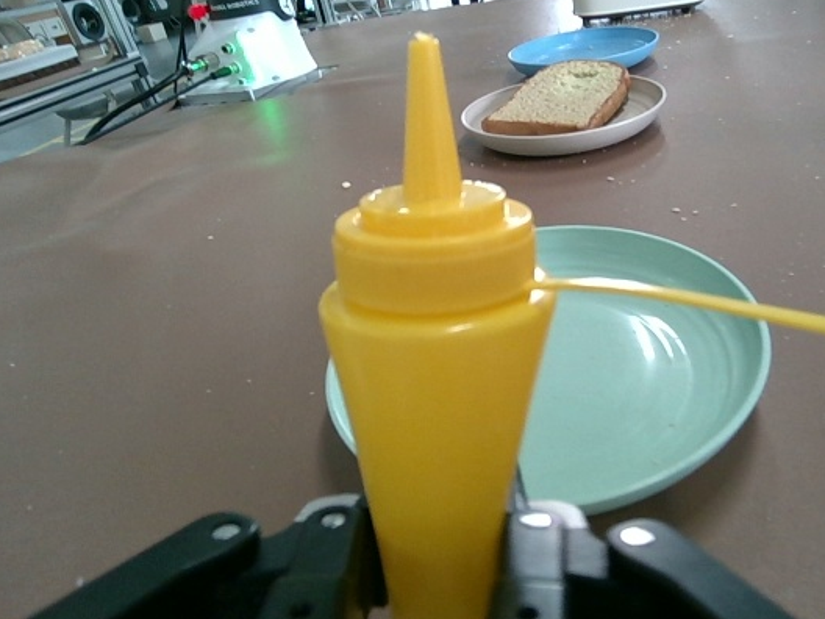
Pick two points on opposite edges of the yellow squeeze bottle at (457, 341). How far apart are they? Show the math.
True span ≈ 3.6 cm
Opposite edges: (320, 313), (539, 359)
Span in pixels = √((539 - 320)² + (359 - 313)²) = 224 px
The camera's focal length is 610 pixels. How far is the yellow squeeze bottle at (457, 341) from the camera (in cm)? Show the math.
Distance from the camera = focal length × true span / span in pixels = 610 × 3.6 / 224 = 9.8 cm
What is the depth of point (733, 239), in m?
0.37
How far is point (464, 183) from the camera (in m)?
0.10
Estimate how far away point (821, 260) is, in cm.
34.2
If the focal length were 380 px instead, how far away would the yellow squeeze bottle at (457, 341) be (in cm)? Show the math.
Distance from the camera = focal length × true span / span in pixels = 380 × 3.6 / 224 = 6.1 cm
